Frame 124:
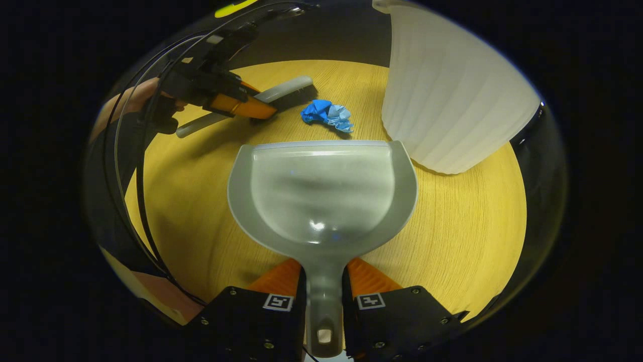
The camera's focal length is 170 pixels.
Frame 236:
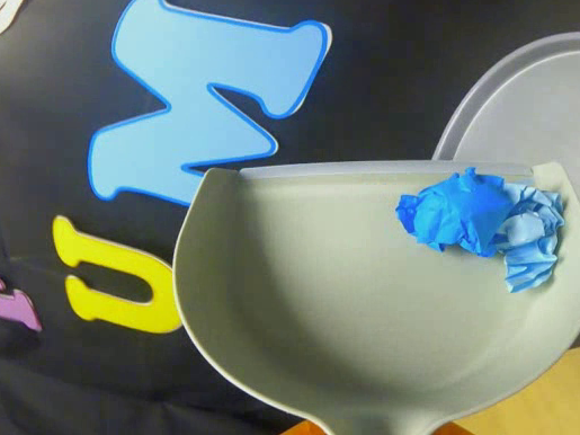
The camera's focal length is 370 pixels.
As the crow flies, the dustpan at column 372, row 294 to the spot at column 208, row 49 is 38.3cm.
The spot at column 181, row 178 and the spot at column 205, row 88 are 13.3cm apart.
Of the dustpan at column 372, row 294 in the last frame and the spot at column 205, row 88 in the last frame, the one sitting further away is the spot at column 205, row 88 in the last frame.
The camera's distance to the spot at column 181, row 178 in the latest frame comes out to 47.2cm.
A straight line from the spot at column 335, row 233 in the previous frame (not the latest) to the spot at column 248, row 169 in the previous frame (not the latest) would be 12.6cm long.
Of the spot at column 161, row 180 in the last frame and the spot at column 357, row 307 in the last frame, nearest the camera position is the spot at column 357, row 307 in the last frame.
